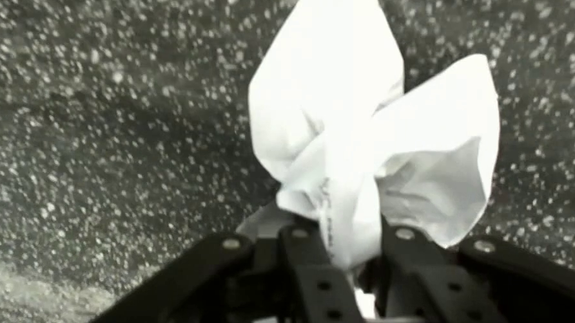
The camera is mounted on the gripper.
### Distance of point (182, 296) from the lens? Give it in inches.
3.9in

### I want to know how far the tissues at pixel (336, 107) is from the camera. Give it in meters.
0.136m

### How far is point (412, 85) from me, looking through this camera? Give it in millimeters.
151mm

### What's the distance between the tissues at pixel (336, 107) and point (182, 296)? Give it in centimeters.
6.8cm

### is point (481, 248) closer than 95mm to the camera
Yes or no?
no

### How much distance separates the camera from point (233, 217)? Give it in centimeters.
19.8cm

